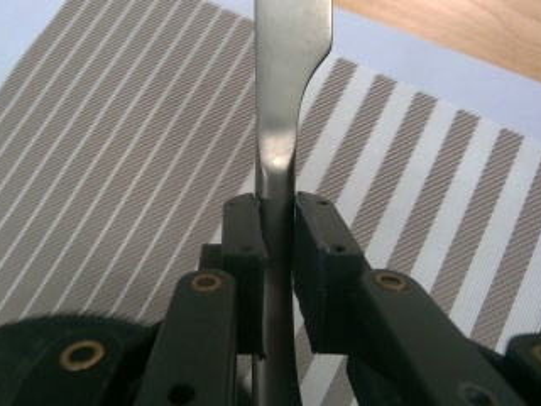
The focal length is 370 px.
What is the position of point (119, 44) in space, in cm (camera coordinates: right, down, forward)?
(-8.7, -9.1, 20.3)

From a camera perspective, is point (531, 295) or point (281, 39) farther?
point (531, 295)

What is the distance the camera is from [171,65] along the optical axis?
0.659ft

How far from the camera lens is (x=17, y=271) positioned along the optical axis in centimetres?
17.3

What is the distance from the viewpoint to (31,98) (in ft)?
0.64

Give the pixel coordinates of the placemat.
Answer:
(93,153)

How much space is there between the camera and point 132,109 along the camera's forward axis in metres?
0.19

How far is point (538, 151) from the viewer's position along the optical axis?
0.637 ft

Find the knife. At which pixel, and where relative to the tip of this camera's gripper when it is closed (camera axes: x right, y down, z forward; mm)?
(289,58), offset (5, -46, -11)

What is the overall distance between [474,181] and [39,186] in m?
0.22

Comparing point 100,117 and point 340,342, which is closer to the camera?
point 340,342

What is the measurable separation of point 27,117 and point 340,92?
17.2 centimetres

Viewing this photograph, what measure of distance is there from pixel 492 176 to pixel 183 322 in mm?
183

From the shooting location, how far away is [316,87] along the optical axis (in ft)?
0.65

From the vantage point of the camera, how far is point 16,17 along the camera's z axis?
0.21 meters

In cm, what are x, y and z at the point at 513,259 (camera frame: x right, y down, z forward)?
(11.3, 2.7, 18.1)

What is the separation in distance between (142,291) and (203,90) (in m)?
0.11

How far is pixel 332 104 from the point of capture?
0.647 feet
